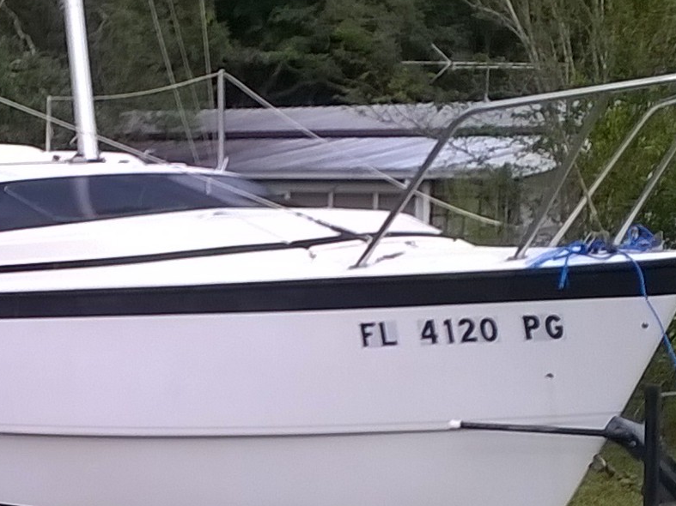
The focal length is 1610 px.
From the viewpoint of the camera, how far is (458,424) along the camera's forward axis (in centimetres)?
513

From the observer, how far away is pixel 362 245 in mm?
5773

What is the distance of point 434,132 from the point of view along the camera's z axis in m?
14.3

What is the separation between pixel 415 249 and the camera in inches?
220

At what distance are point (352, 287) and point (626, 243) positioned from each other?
0.88m

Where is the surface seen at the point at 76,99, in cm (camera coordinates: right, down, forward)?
(-120, -71, 740)

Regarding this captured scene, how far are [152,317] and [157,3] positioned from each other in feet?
41.3

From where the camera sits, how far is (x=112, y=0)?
1672 centimetres

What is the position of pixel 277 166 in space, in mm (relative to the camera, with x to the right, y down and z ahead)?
(-877, -1218, 23135)

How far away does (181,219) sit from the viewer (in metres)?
6.16

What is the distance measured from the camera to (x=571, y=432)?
509cm

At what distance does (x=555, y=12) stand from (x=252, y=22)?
16.9m

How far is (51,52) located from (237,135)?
9.21 m

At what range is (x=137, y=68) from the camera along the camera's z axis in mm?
17079

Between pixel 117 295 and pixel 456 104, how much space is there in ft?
29.8

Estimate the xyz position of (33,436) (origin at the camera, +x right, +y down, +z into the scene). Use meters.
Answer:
(-1.13, 0.68, 5.92)

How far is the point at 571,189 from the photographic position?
11524 mm
